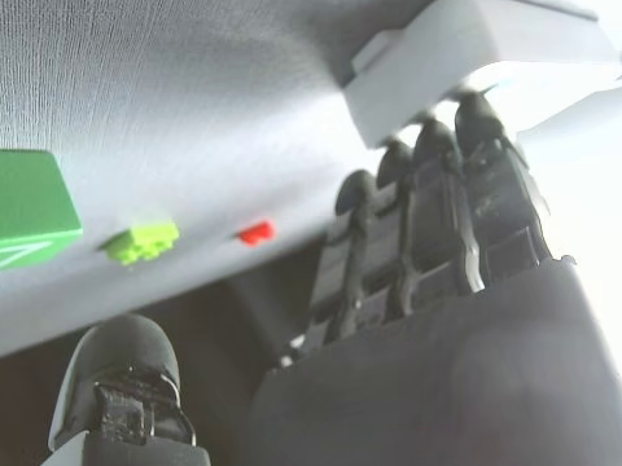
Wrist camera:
[request] What depth would a depth sensor at the camera report for point (x=68, y=23)?
1) 7.3 centimeters 2) 3.6 centimeters 3) 10.4 centimeters 4) 5.1 centimeters
[reply] 3
[request] What's the z-distance of point (x=384, y=25) from the camera?
1) 71.8 centimeters 2) 16.2 centimeters 3) 7.7 centimeters 4) 34.1 centimeters
[reply] 2
[request] Camera-to-point (x=507, y=0) range?
1) 28.5 centimeters 2) 10.6 centimeters 3) 17.3 centimeters
[reply] 3
[request] Order point (x=136, y=56) and point (x=100, y=167) by distance to the camera: which is closest?
1) point (x=136, y=56) 2) point (x=100, y=167)
[reply] 1
[request] What is the distance between point (x=384, y=25) and point (x=608, y=165), measured point to point?
1) 122.6 centimeters 2) 87.0 centimeters 3) 61.8 centimeters 4) 43.9 centimeters
[reply] 4
[request] How far away does point (x=608, y=165) sit from the point where this was shot?
1) 25.4 centimeters 2) 46.5 centimeters
[reply] 2
[request] Point (x=586, y=207) is how far from the camera?
1) 108.1 centimeters 2) 49.7 centimeters
[reply] 2
[request] How far off is point (x=68, y=23) from point (x=507, y=0)?
1) 27.7 centimeters 2) 9.2 centimeters 3) 5.3 centimeters 4) 16.0 centimeters
[reply] 4
